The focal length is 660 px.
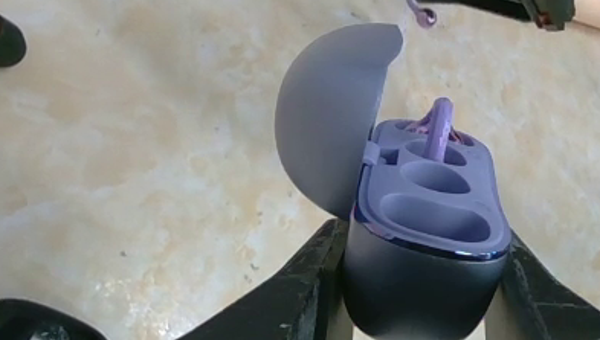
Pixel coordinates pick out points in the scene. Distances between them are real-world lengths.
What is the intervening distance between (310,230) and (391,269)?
25.1 centimetres

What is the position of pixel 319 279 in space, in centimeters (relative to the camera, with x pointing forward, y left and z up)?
(10.9, -0.4, -1.8)

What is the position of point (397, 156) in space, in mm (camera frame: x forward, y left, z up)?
(128, -19, 3)

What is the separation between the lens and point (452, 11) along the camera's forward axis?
49.8 cm

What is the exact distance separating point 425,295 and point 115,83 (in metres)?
0.259

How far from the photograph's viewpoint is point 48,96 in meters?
0.314

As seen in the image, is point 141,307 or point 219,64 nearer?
point 141,307

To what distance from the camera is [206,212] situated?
32.9 cm

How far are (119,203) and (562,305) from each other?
0.247 m

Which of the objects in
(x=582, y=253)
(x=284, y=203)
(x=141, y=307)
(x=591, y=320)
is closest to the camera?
(x=591, y=320)

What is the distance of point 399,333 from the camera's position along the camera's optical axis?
11.0 centimetres

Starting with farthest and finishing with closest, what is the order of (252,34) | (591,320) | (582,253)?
(582,253), (252,34), (591,320)

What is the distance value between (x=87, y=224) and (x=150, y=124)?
5.9 cm

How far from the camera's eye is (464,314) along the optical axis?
107 mm

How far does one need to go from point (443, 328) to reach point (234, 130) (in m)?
0.258

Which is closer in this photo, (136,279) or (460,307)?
(460,307)

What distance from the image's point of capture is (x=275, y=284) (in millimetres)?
109

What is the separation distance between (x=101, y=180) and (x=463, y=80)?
270 millimetres

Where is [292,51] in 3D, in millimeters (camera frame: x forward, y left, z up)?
(397, 3, 71)

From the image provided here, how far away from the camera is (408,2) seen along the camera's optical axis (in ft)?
1.432

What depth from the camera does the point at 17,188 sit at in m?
0.292

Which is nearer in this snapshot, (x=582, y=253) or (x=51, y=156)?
(x=51, y=156)

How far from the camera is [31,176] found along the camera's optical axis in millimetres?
297
